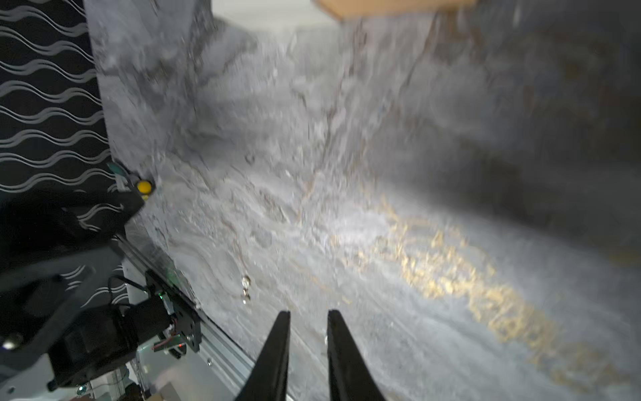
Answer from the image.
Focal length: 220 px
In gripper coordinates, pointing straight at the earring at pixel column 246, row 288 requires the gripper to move down.
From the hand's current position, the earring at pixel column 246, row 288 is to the left.
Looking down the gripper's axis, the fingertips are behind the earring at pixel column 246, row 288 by 5 inches.
